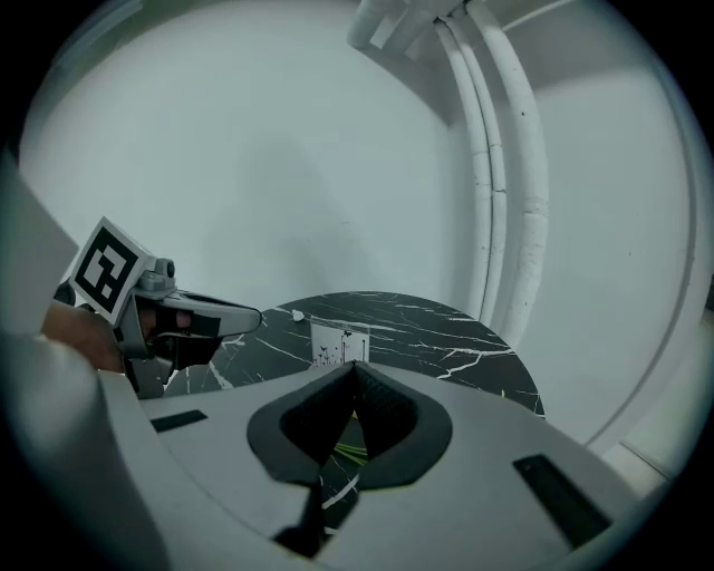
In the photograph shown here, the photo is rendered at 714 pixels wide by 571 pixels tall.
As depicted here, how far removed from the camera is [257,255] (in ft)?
1.890

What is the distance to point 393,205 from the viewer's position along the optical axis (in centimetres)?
67.4

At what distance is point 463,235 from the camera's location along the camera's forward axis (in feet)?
2.491

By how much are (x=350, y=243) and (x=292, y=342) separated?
1.426 ft

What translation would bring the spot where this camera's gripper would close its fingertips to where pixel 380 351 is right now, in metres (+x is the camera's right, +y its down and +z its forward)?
(0.057, 0.094, 0.241)

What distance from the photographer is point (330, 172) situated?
0.571 metres

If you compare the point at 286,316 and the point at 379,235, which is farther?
the point at 379,235

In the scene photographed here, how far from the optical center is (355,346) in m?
0.210

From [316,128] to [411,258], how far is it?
2.231 feet

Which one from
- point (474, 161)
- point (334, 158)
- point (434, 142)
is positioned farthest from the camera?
point (434, 142)

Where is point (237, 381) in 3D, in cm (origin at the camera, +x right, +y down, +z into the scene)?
(-24.3, 19.8, 26.8)

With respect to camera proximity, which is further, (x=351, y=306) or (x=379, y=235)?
(x=379, y=235)

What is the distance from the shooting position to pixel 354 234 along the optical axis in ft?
2.174

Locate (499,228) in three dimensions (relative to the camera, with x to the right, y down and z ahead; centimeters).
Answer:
(46.6, -18.4, 44.3)

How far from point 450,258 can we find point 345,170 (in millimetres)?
672

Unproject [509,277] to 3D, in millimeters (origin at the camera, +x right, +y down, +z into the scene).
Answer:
(506, -23, 450)

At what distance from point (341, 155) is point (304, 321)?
2.067 ft

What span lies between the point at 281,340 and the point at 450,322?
0.452 metres

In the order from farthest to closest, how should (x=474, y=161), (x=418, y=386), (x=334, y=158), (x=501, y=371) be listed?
(x=334, y=158) → (x=474, y=161) → (x=501, y=371) → (x=418, y=386)

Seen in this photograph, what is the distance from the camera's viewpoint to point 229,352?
1.168ft

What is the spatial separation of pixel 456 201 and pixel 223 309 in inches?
38.65

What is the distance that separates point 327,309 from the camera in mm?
566

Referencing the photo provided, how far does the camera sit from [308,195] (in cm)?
57.4

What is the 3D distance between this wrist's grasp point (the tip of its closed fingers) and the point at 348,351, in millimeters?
115

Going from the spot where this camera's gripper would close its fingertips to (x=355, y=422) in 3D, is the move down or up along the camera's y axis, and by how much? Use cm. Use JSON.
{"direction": "down", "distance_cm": 14.4}

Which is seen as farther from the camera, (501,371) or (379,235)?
(379,235)

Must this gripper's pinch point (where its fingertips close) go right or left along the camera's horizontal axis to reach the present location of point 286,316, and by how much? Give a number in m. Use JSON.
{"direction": "left", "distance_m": 0.235}
